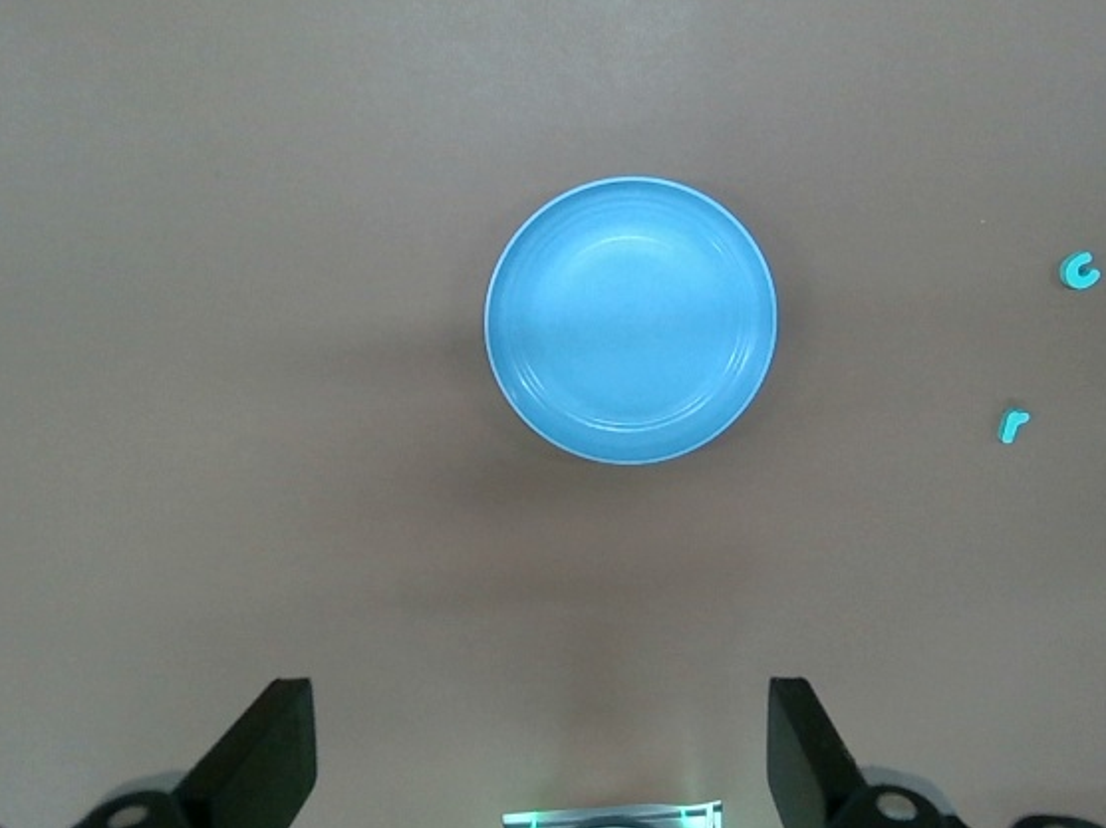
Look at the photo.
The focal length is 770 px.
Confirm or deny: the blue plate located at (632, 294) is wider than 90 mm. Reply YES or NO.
YES
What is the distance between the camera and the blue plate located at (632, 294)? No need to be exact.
Somewhere near 53 cm.
